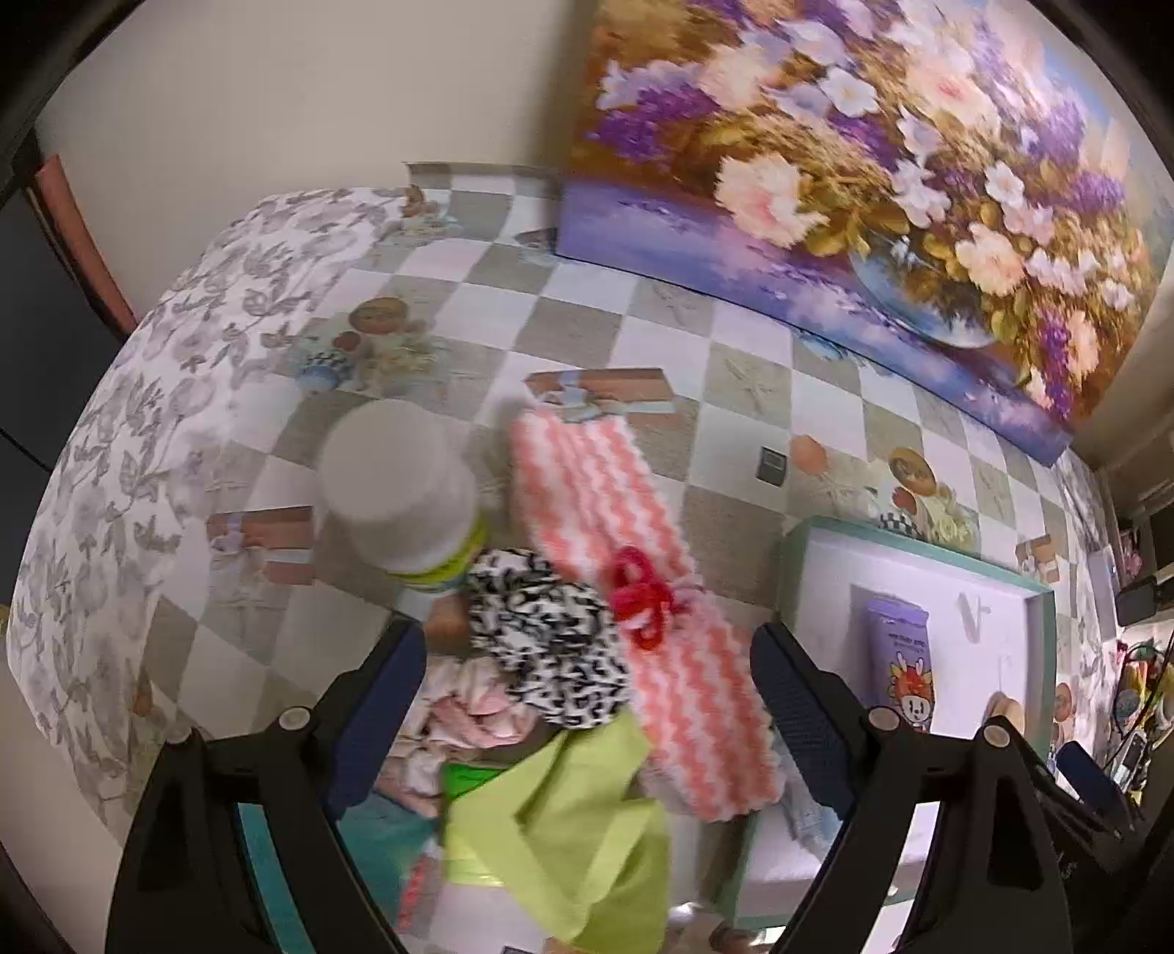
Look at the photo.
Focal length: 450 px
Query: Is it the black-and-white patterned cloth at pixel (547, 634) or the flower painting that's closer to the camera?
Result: The black-and-white patterned cloth
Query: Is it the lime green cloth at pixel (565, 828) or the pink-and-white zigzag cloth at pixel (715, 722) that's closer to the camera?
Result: The lime green cloth
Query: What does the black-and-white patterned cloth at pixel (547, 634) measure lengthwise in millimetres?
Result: 88 millimeters
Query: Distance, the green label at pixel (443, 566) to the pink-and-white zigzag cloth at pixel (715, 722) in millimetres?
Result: 151 millimeters
